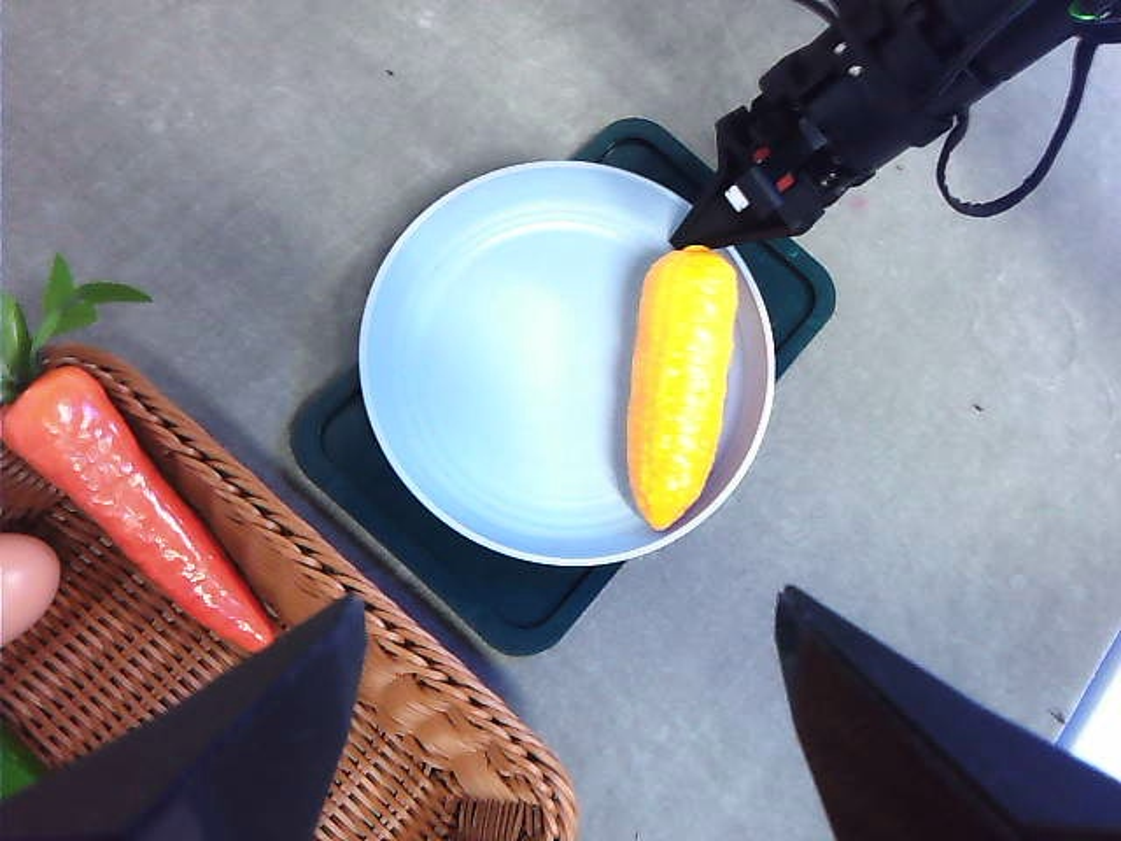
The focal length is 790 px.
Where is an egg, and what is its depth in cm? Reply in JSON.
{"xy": [28, 561], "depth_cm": 31.9}
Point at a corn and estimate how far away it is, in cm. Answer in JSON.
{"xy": [690, 289], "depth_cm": 38.7}
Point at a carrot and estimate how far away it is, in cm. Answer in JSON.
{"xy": [60, 419], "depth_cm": 29.6}
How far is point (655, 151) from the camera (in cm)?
45.2
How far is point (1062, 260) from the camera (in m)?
0.477
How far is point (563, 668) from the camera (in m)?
0.379
